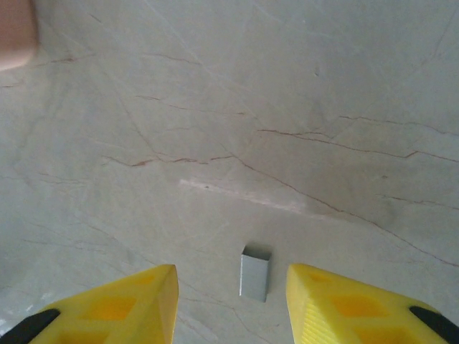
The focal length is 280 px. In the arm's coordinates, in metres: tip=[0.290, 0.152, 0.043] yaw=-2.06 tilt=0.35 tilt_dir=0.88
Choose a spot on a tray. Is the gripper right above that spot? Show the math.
Tray: pixel (14, 32)
Where the gripper would land: (255, 226)
Error right in the image ≈ -0.097 m
Error up in the image ≈ 0.078 m
Image right, in the arm's axes = (cos(yaw), sin(yaw)) = (cos(-2.06), sin(-2.06)) = (-0.470, -0.883)
Image up, in the arm's axes = (-sin(yaw), cos(yaw)) = (0.883, -0.470)
Move = error right · image right + error up · image up = -0.097 · (-0.470, -0.883) + 0.078 · (0.883, -0.470) = (0.114, 0.049) m
Goal = tip + move = (0.290, 0.152) + (0.114, 0.049) = (0.404, 0.201) m
Length of the move = √(0.114² + 0.049²) = 0.124 m
Lined up (within 0.02 m)? 0.124 ≥ 0.02, so no
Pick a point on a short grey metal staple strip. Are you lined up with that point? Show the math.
Short grey metal staple strip: pixel (254, 274)
Where the gripper would land: (255, 226)
Error right in the image ≈ 0.000 m
Error up in the image ≈ -0.027 m
Image right, in the arm's axes = (cos(yaw), sin(yaw)) = (cos(-2.06), sin(-2.06)) = (-0.470, -0.883)
Image up, in the arm's axes = (-sin(yaw), cos(yaw)) = (0.883, -0.470)
Move = error right · image right + error up · image up = 0.000 · (-0.470, -0.883) + (-0.027) · (0.883, -0.470) = (-0.024, 0.013) m
Goal = tip + move = (0.290, 0.152) + (-0.024, 0.013) = (0.266, 0.165) m
Length of the move = √((-0.024)² + 0.013²) = 0.027 m
Lined up (within 0.02 m)? 0.027 ≥ 0.02, so no
